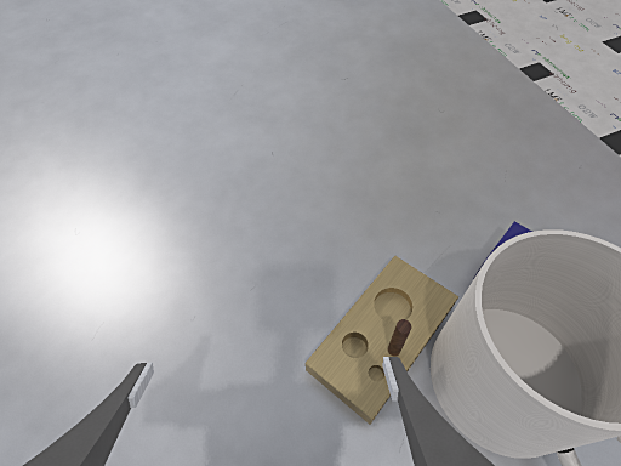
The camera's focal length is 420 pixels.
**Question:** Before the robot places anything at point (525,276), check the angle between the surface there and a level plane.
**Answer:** 90°

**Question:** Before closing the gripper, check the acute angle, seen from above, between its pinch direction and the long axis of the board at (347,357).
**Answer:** 49°

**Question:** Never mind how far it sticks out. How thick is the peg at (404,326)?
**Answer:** 0.9 cm

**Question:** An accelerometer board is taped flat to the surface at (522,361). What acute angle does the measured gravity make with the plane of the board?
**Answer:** 90°

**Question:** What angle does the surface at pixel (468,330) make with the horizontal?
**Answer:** 90°

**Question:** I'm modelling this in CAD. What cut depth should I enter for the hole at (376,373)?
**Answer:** 0.6 cm

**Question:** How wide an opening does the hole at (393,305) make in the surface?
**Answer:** 2.8 cm

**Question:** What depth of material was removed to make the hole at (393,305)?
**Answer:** 0.8 cm

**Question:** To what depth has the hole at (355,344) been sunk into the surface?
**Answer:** 1.1 cm

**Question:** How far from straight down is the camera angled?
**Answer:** 34°

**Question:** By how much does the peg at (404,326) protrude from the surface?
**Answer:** 4.3 cm

